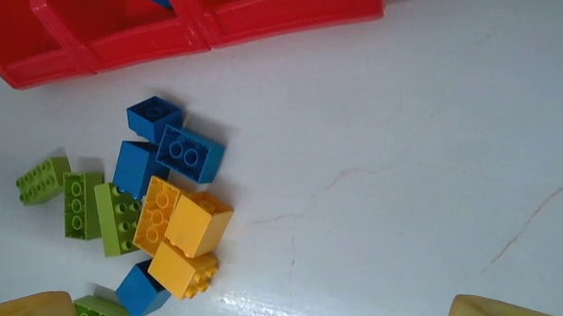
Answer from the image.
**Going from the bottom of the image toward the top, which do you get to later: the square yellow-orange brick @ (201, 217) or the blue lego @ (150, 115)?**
the blue lego

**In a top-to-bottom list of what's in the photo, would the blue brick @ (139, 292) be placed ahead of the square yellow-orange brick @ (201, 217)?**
no

